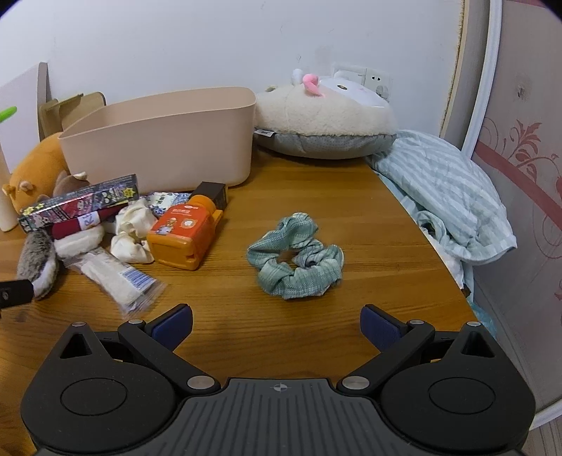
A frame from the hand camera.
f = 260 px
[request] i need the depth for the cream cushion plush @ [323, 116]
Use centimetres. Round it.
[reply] 35 cm
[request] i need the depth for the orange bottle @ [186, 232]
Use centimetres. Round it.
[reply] 23 cm
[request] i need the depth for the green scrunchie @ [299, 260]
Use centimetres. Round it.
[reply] 24 cm
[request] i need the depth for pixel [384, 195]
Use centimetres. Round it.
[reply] 37 cm
